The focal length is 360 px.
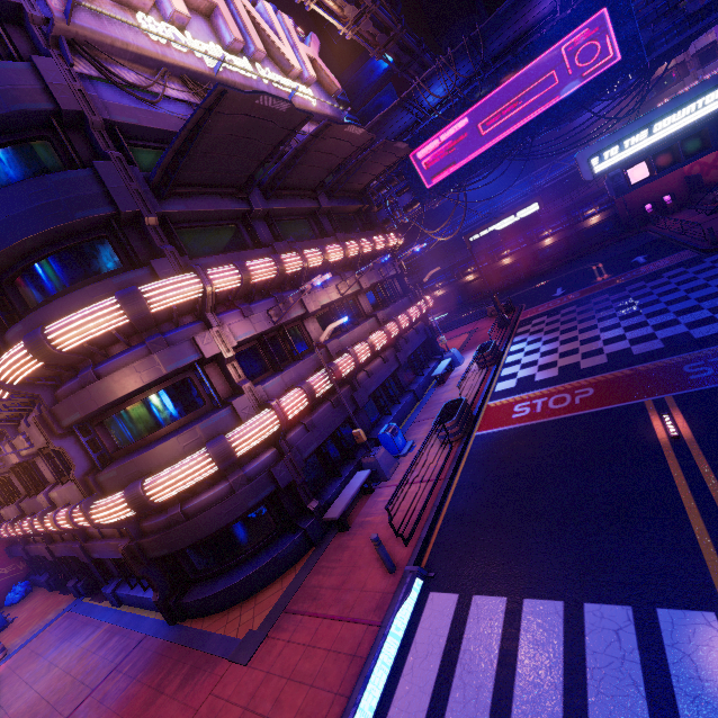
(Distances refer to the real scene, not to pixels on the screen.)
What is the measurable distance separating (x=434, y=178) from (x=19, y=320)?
2481cm

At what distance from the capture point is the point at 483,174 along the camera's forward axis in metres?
27.1

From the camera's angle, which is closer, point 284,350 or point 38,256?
point 38,256

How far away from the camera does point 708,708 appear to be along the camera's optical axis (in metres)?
4.51

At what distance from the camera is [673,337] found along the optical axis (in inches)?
535

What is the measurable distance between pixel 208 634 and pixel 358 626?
201 inches

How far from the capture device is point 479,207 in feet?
150

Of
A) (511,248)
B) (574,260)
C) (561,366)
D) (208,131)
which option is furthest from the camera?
(511,248)

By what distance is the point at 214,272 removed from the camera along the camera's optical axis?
36.8 feet

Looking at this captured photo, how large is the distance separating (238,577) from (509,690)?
8064mm

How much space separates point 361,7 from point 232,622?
3413cm

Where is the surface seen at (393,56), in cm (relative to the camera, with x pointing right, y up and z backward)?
(303, 2666, -3181)

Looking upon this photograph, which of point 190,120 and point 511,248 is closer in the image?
point 190,120

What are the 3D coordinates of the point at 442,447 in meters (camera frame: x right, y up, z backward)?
(3.23, -3.40, -13.85)

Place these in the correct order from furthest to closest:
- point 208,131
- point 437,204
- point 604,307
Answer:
point 437,204 → point 604,307 → point 208,131

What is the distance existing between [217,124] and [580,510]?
13809 mm

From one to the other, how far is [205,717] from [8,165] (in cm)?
1454

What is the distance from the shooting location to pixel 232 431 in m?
10.5

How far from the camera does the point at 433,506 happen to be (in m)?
10.7

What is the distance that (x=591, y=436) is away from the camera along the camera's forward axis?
1052 cm

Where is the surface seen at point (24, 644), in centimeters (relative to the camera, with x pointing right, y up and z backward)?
(-1439, -1227, -1547)

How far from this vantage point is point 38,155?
1007 cm

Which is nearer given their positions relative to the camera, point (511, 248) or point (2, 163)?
point (2, 163)
